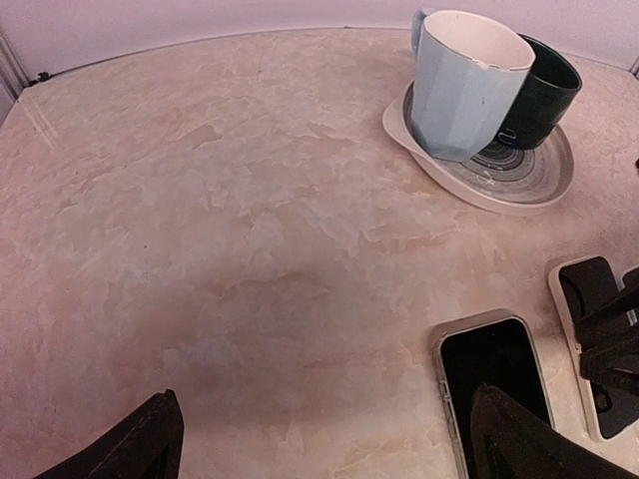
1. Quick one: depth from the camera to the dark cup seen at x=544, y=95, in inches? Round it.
about 9 inches
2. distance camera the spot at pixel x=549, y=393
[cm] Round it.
about 20 centimetres
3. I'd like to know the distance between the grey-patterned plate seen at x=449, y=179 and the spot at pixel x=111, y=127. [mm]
about 340 millimetres
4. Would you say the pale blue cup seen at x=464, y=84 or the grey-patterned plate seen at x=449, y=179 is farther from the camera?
the grey-patterned plate
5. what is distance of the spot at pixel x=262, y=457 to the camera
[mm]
about 186 millimetres
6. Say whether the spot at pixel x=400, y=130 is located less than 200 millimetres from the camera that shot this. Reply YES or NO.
NO
